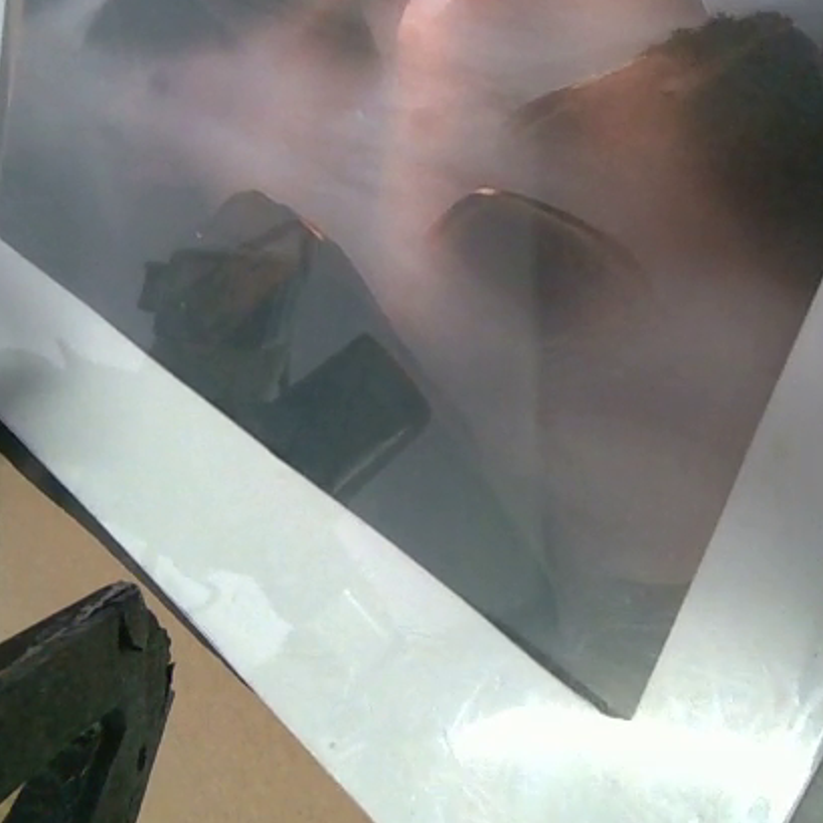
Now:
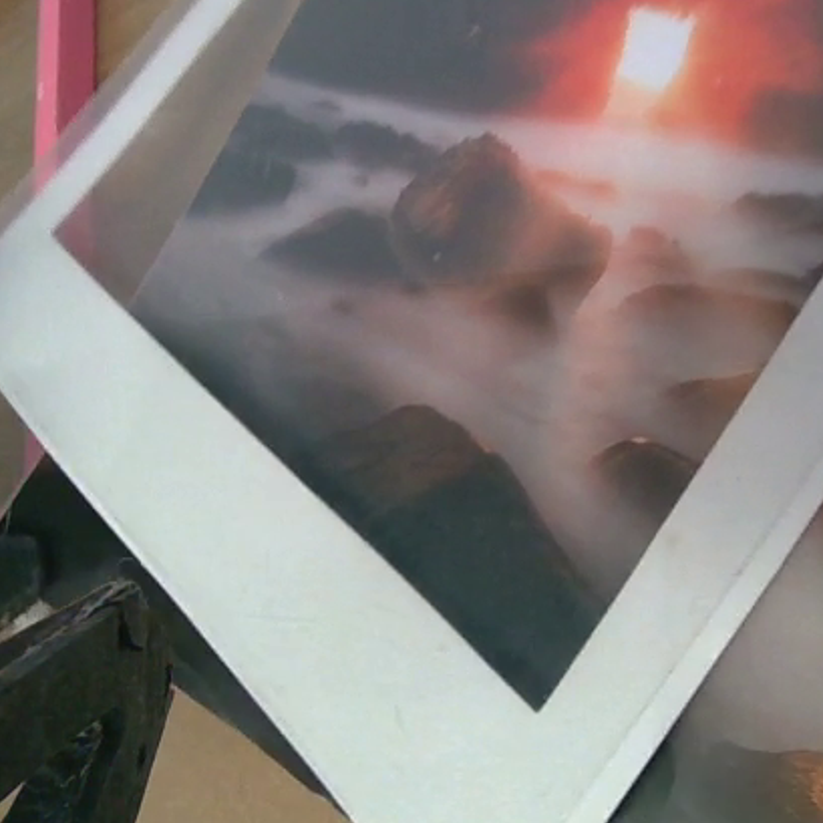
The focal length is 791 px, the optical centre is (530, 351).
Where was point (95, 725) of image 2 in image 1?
on the gripper
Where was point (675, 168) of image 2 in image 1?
out of view
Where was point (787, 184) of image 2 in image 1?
out of view
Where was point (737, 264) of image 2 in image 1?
out of view
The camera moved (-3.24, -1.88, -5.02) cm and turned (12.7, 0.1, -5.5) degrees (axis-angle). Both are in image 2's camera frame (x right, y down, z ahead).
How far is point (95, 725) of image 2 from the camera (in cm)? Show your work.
Match in image 1: it moves with the camera, so can't triangulate
Estimated depth: about 8.1 cm
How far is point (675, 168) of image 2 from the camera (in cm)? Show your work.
Match in image 1: out of view, so can't triangulate
Estimated depth: about 19.8 cm
